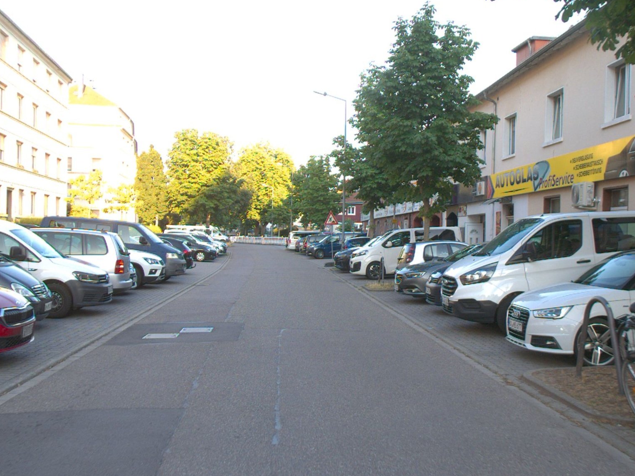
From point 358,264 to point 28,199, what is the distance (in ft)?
100

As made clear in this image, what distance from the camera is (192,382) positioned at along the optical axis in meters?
7.44

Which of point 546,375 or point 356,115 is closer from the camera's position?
point 546,375

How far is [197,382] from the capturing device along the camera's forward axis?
7.43m

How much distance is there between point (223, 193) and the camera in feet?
175

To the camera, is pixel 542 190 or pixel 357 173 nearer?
pixel 542 190

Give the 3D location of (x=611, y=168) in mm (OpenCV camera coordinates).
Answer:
(8355, -1888, 18842)

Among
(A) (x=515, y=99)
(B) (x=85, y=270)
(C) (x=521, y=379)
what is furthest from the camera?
(A) (x=515, y=99)

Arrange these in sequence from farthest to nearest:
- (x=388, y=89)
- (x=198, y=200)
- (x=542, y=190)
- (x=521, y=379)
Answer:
1. (x=198, y=200)
2. (x=542, y=190)
3. (x=388, y=89)
4. (x=521, y=379)

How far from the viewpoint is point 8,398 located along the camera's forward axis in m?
6.93

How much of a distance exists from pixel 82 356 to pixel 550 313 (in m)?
6.32

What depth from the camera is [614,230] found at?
41.8 feet

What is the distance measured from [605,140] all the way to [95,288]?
14827 millimetres

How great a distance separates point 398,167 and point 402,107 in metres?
1.76

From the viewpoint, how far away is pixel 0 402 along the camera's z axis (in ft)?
22.0

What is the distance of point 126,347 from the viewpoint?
1012 centimetres

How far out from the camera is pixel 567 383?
7.38 meters

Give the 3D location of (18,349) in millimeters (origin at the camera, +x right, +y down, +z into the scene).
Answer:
(-3558, 1270, 8124)

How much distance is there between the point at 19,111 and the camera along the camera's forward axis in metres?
46.4

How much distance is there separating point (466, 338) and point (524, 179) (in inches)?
621

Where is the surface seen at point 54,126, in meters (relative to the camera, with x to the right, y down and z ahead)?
(-20.88, -8.45, 53.80)

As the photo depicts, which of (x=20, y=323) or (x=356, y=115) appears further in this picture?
(x=356, y=115)

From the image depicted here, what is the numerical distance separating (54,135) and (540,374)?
52.4m
